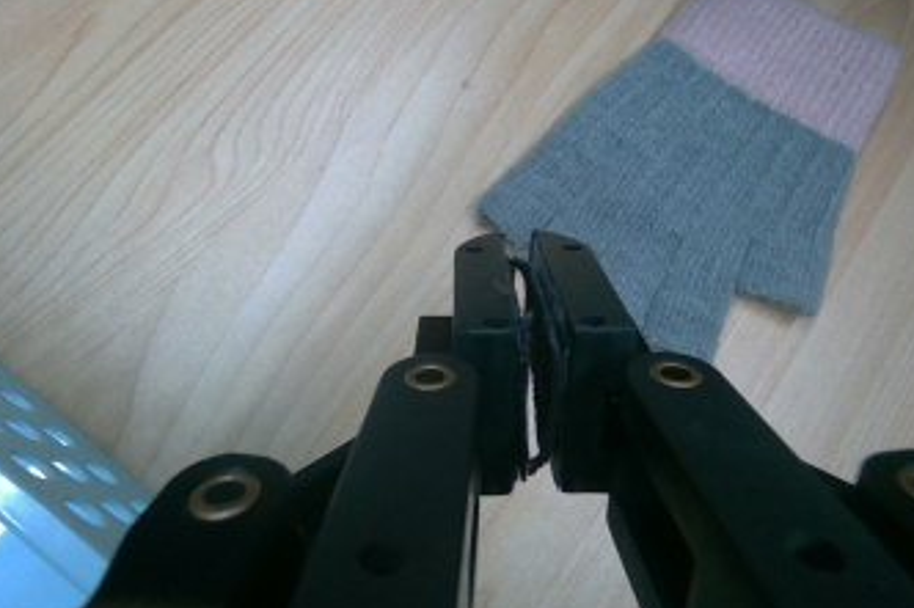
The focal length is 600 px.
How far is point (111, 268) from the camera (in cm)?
18.9
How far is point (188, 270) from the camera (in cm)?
19.1
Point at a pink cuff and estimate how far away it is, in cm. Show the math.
Pixel: (785, 53)
Endpoints: (691, 2), (881, 101)
Apparent span = √((881 − 691)² + (101 − 2)²) = 214 px
Actual span ≈ 8.8 cm
Distance = focal length × actual span ÷ apparent span = 600 × 8.8 ÷ 214 = 24.7 cm
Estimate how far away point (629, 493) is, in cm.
7.9
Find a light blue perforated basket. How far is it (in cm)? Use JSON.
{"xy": [20, 504], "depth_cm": 9.4}
